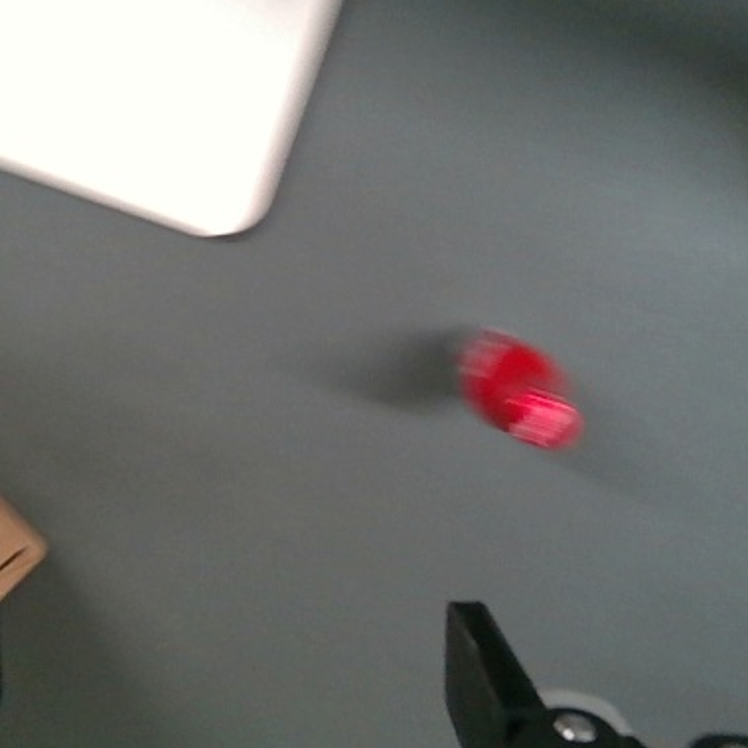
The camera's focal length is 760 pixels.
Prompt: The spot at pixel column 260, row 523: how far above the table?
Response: 0.0 cm

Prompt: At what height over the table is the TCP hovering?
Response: 42.0 cm

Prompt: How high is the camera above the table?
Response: 56.1 cm

